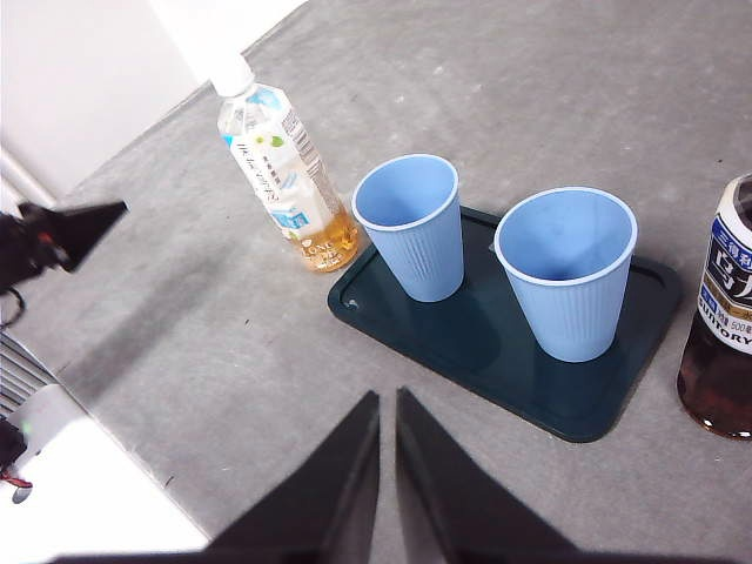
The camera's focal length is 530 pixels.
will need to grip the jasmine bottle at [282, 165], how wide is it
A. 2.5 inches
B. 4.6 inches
A
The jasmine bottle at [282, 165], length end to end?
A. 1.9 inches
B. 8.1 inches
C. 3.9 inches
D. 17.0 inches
B
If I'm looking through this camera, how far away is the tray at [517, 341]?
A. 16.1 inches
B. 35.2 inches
A
